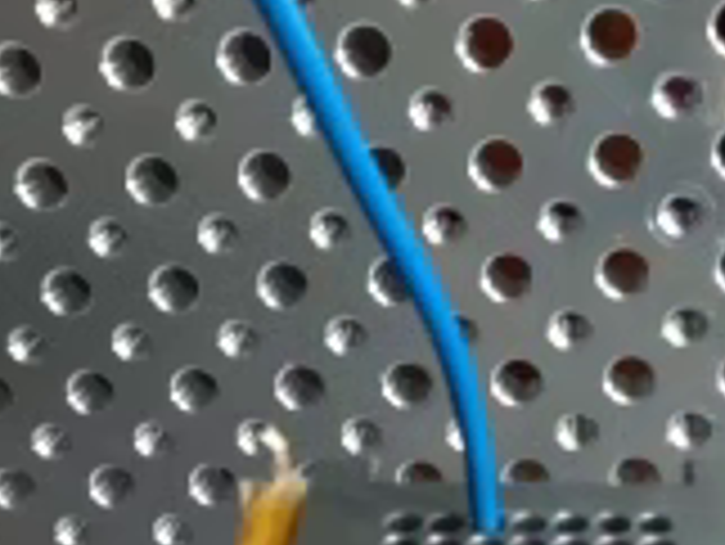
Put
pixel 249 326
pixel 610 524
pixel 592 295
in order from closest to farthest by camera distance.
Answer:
pixel 610 524
pixel 592 295
pixel 249 326

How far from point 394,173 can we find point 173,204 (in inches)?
1.52

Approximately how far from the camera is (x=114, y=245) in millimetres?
249

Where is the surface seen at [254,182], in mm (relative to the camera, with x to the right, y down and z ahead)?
(-19, -16, 240)

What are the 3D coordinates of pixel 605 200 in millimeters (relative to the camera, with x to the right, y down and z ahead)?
(40, -12, 223)

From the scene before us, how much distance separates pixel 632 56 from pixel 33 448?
136 mm

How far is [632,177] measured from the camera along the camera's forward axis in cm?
22.3

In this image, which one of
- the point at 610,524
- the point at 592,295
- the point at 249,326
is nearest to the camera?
the point at 610,524

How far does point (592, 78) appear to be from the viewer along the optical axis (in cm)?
21.6

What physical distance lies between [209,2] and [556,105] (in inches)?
2.31

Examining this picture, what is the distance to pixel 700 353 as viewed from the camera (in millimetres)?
229

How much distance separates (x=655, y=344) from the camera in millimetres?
230

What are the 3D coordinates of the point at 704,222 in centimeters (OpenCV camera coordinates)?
(5.7, -0.8, 22.1)

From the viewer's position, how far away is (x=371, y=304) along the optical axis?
23.9 cm

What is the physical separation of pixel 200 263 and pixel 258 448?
0.037 metres

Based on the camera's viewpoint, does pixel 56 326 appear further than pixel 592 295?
Yes

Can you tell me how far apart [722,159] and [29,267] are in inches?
4.89

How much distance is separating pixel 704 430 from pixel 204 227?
3.77 inches

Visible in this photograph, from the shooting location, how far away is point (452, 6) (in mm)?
218

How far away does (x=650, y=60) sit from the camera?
0.213m

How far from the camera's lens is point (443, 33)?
22.0 cm

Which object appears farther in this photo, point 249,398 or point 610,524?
point 249,398

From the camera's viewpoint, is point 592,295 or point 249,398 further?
point 249,398
